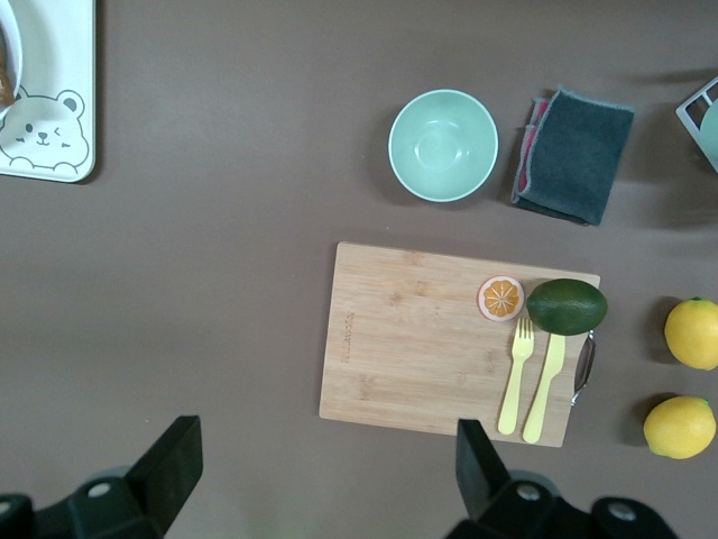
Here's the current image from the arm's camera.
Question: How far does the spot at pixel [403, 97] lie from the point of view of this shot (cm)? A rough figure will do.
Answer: Along the camera's viewing axis, the spot at pixel [403, 97] is 52 cm out.

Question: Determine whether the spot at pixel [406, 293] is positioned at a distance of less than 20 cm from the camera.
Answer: No

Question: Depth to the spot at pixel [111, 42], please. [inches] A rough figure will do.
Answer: The range from the camera to the spot at pixel [111, 42] is 21 in.

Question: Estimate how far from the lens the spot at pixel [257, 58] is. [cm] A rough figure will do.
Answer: Seen from the camera, the spot at pixel [257, 58] lies at a depth of 52 cm.

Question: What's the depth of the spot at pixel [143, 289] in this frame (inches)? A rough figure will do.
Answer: The range from the camera to the spot at pixel [143, 289] is 23 in.

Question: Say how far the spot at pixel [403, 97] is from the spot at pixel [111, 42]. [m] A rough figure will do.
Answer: Measured point to point, the spot at pixel [403, 97] and the spot at pixel [111, 42] are 0.36 m apart.

